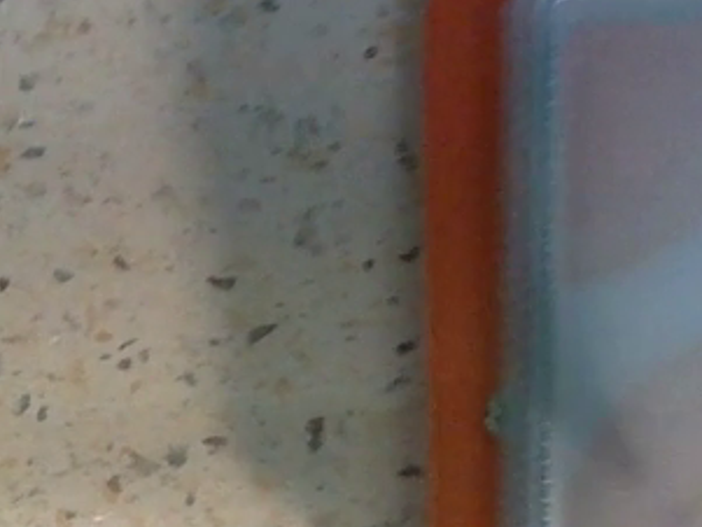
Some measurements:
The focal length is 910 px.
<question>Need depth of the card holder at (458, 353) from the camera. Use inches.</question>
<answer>Around 4.3 in.</answer>
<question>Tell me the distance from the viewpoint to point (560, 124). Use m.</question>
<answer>Roughly 0.102 m.</answer>
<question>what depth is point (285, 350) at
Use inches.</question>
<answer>Maybe 4.3 in.</answer>
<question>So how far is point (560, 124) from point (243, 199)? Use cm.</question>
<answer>~3.6 cm</answer>
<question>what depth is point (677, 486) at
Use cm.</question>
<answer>10.8 cm or so.</answer>
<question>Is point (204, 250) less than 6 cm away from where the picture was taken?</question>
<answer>no</answer>
